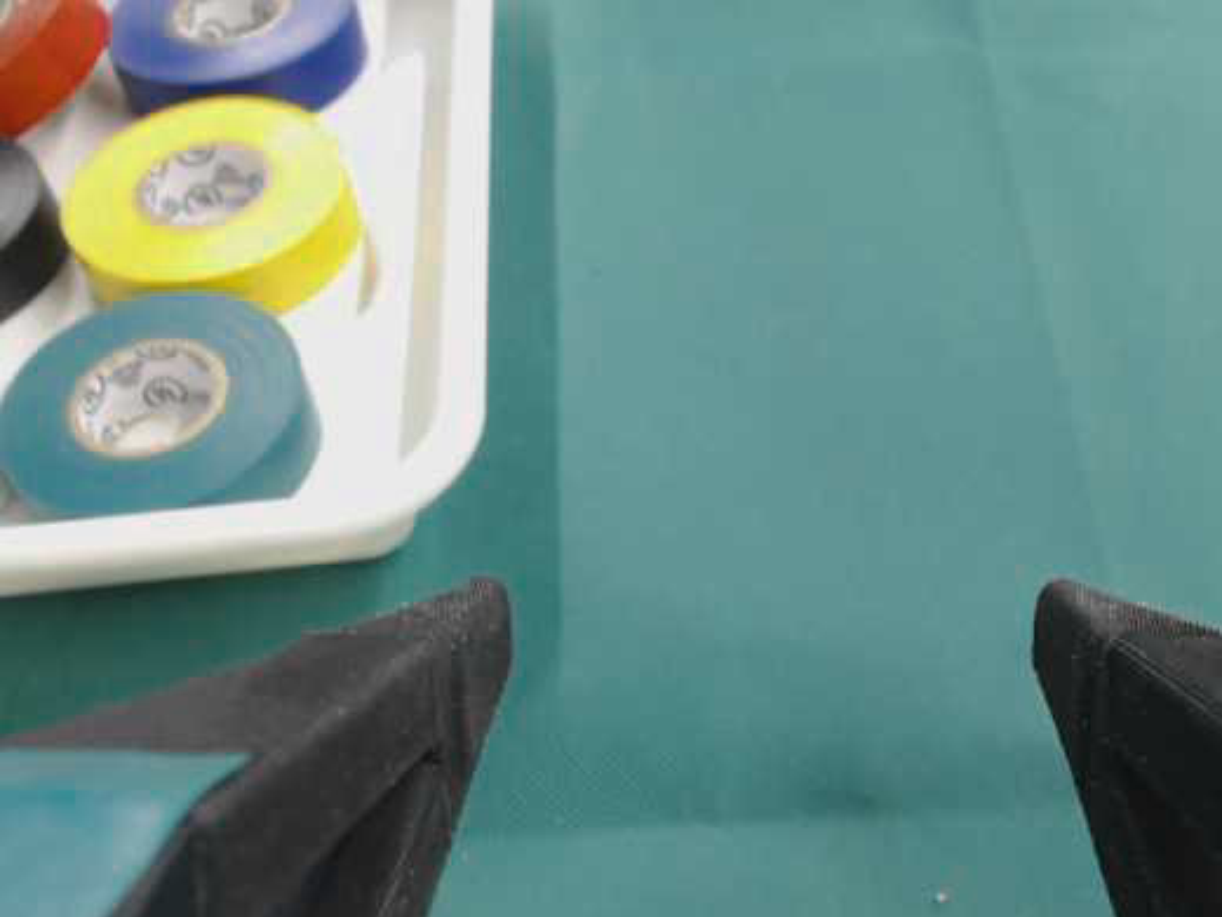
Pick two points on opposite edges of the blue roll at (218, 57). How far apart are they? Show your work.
Real size ≈ 7.2 cm
Opposite edges: (111, 57), (365, 57)
Size in pixels = 365 − 111 = 254 px
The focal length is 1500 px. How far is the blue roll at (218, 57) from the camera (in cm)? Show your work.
Depth = focal length × real size ÷ size in pixels = 1500 × 7.2 ÷ 254 = 42.5 cm
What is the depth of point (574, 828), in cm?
30.0
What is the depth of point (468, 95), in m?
0.379
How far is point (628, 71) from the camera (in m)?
0.455
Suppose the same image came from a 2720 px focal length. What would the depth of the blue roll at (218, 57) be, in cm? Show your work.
Depth = focal length × real size ÷ size in pixels = 2720 × 7.2 ÷ 254 = 77.1 cm
